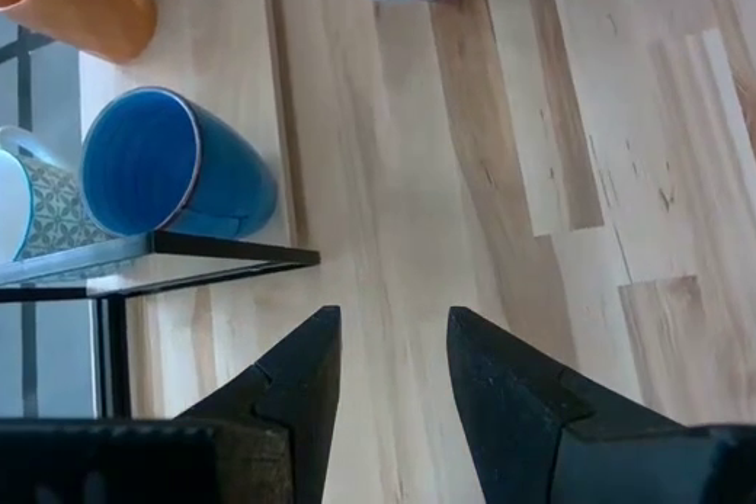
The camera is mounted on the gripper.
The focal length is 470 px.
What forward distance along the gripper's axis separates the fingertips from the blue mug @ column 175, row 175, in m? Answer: About 0.218 metres.
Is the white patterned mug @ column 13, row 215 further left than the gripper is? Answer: yes
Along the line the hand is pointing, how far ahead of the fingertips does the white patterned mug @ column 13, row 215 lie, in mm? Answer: Approx. 176 millimetres.
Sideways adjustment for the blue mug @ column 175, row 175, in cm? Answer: Close to 13.4 centimetres left.
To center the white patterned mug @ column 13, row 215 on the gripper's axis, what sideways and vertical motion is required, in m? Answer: Shift 0.220 metres left and 0.024 metres down.
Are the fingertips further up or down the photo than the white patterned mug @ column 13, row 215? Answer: In the photo, the fingertips appear further down.
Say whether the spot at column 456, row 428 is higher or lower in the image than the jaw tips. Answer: In the image, the spot at column 456, row 428 appears lower than the jaw tips.
